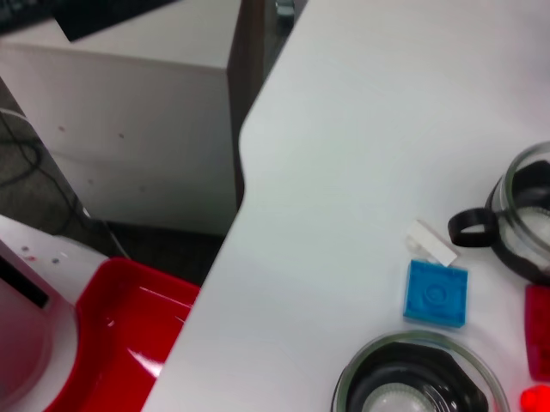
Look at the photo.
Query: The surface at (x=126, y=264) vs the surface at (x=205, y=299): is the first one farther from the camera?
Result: yes
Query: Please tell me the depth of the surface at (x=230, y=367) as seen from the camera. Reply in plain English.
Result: The surface at (x=230, y=367) sits 28.7 centimeters from the camera.
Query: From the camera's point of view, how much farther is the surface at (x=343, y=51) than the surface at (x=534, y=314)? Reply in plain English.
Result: In this image, the surface at (x=343, y=51) is behind the surface at (x=534, y=314) by roughly 10.6 centimeters.
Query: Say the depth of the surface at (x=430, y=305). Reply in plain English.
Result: Relative to the camera, the surface at (x=430, y=305) sits at a depth of 29.7 centimeters.
